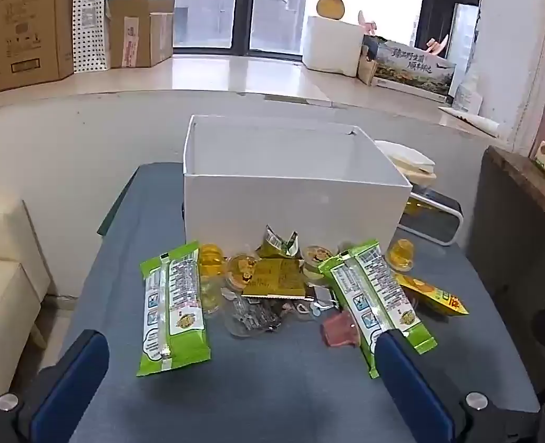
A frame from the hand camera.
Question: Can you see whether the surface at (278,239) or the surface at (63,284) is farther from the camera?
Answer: The surface at (63,284)

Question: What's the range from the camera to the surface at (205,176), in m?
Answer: Approximately 0.337 metres

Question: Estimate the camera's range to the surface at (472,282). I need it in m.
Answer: Approximately 0.437 metres

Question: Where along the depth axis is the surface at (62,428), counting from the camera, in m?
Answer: Approximately 0.062 metres

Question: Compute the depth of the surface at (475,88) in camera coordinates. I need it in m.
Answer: Approximately 0.800 metres

